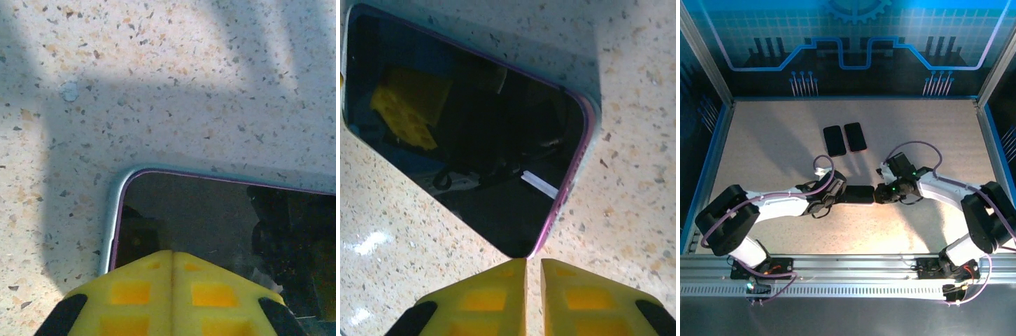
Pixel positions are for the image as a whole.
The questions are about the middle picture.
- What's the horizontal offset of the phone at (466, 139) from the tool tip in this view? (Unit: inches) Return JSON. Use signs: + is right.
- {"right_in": -1.2}
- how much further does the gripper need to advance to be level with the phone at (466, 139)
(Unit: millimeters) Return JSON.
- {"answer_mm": 53}
